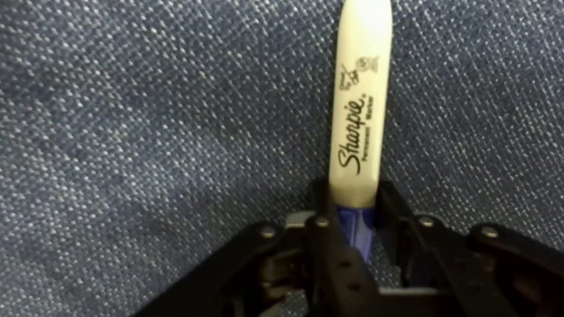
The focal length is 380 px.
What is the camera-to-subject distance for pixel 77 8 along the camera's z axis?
149 mm

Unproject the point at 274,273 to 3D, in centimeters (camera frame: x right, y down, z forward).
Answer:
(-0.2, 3.6, 11.8)

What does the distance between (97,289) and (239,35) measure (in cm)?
15.2

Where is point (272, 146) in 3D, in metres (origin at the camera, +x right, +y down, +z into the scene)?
(-0.004, -0.005, 0.167)

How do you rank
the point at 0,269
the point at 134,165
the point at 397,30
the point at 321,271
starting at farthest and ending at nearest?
the point at 0,269, the point at 134,165, the point at 397,30, the point at 321,271

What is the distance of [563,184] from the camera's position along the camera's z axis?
169 millimetres

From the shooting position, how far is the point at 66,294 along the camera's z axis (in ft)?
0.66

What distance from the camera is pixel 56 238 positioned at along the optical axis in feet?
0.62

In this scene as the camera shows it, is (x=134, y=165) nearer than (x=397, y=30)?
No

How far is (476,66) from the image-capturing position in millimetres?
152

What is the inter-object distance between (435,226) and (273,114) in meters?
0.08

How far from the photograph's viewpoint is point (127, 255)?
0.625 feet

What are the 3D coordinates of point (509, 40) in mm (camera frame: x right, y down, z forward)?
(89, -46, 148)

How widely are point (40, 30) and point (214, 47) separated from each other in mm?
70

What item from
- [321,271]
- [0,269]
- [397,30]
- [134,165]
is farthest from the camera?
[0,269]

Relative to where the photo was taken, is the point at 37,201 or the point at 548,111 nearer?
the point at 548,111

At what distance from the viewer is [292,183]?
173mm

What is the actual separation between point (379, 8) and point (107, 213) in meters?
0.15

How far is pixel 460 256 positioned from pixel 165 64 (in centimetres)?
12.8

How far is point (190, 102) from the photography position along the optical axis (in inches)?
6.33

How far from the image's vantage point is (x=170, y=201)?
0.585 ft

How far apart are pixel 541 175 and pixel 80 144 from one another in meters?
0.21

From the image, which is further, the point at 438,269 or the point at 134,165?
the point at 134,165
